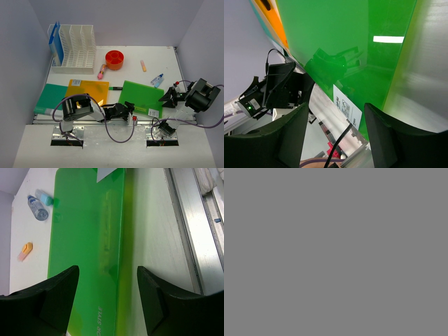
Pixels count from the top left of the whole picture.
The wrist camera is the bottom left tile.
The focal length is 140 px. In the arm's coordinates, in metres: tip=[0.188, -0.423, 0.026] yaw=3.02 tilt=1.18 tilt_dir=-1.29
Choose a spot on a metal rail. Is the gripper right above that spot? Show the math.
Metal rail: at (190, 237)
Where the gripper would land: (117, 269)
Error right in the picture ≈ 0.076 m
Error up in the picture ≈ 0.025 m
Picture right, in the arm's axes = (cos(yaw), sin(yaw)) = (cos(3.02), sin(3.02)) = (-0.993, 0.121)
Picture up, in the arm's axes = (-sin(yaw), cos(yaw)) = (-0.121, -0.993)
Move = error right × picture right + error up × picture up = 0.076 × (-0.993, 0.121) + 0.025 × (-0.121, -0.993) = (-0.078, -0.016) m
Target = tip + move = (0.188, -0.423) + (-0.078, -0.016) = (0.110, -0.439) m
Distance to move = √((-0.078)² + (-0.016)²) = 0.080 m
Lined up (within 0.02 m)? 0.080 ≥ 0.02, so no
